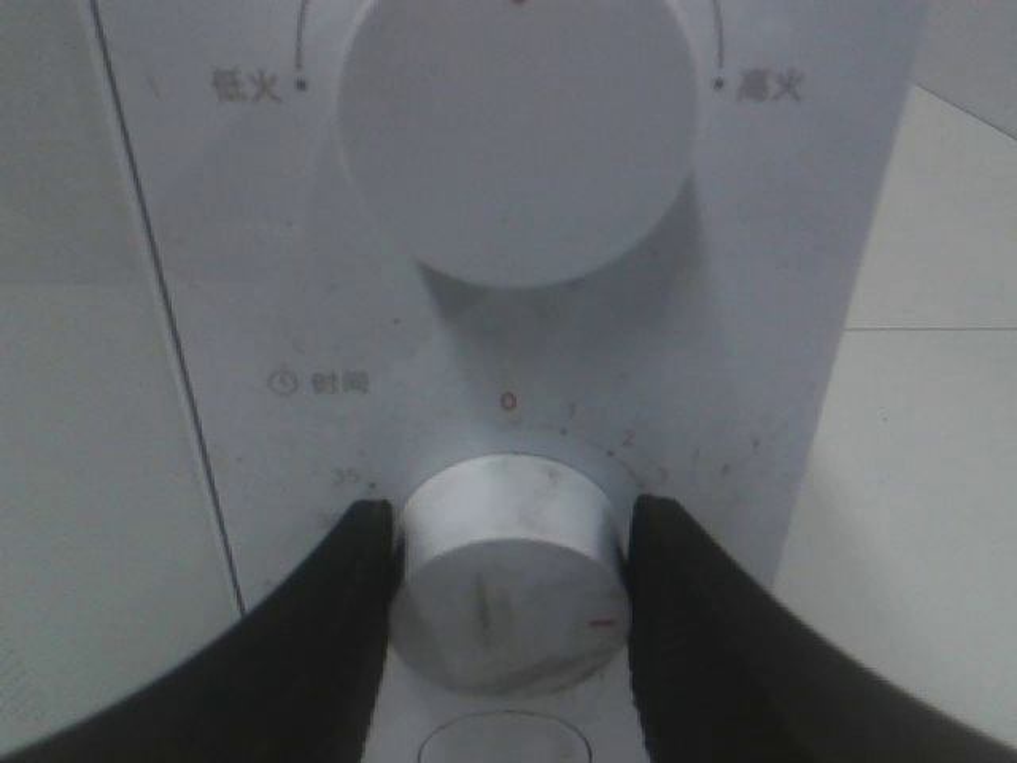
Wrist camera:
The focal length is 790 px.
- gripper aperture needed for the timer knob located at (509, 580)?
- For the timer knob located at (509, 580), the width is 3.1 cm.
